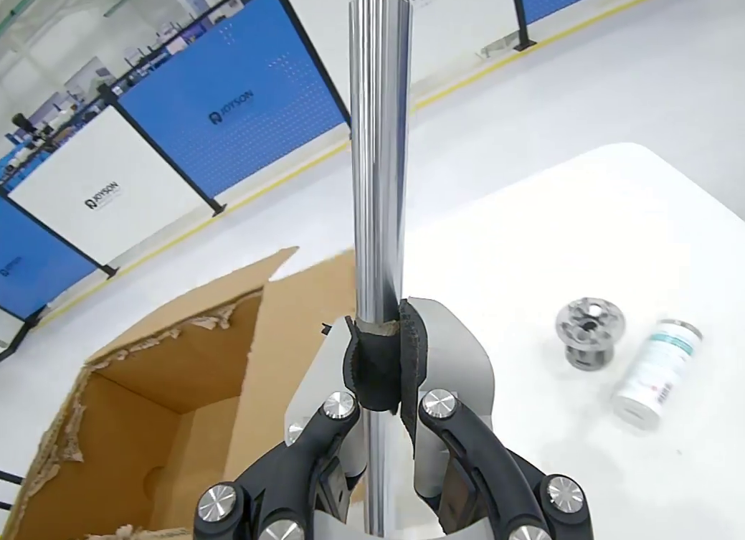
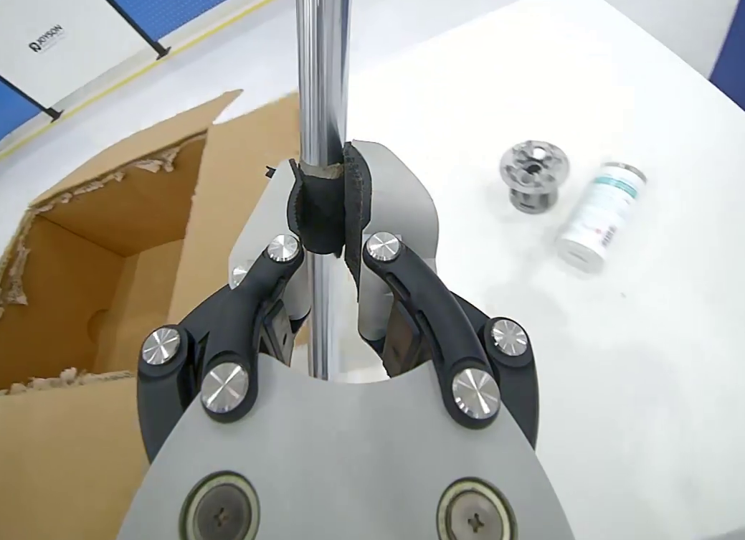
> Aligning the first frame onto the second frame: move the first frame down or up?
up
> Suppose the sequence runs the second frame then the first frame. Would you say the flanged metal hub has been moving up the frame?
no
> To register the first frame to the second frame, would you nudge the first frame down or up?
up
